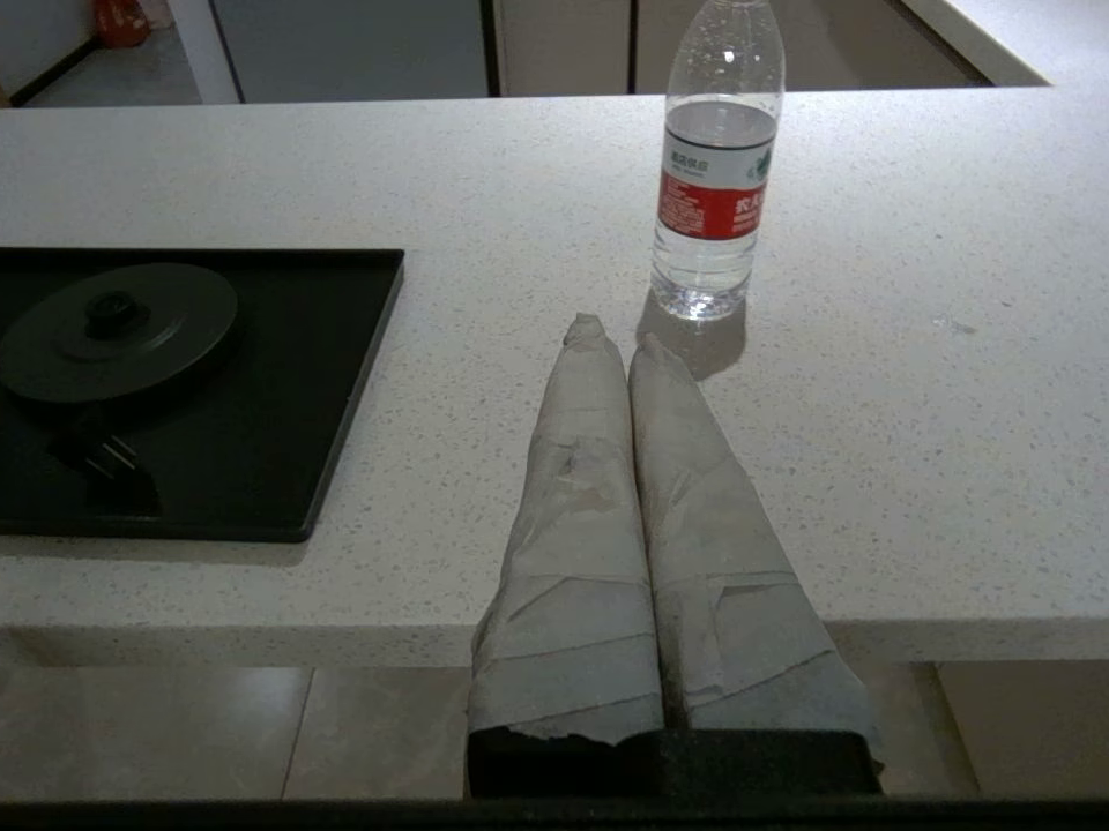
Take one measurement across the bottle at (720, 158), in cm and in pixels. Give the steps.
Real size ≈ 5.9 cm
Edge pixels: (663, 150), (770, 165)
Size in pixels = √((770 - 663)² + (165 - 150)²) = 108 px
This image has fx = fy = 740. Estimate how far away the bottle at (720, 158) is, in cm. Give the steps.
Distance = focal length × real size / size in pixels = 740 × 5.9 / 108 = 40.4 cm
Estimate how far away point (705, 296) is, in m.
0.454
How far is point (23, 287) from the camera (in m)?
0.503
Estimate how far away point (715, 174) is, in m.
0.404
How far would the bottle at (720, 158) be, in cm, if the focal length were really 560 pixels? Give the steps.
Distance = focal length × real size / size in pixels = 560 × 5.9 / 108 = 30.6 cm
